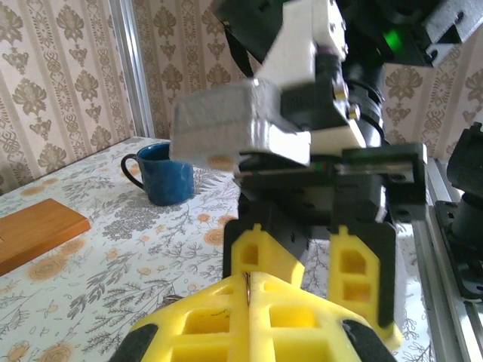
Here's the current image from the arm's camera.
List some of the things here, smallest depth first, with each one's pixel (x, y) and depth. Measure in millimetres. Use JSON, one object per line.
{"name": "wooden cutting board", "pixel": [28, 233], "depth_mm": 408}
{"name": "blue mug", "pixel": [167, 182], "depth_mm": 471}

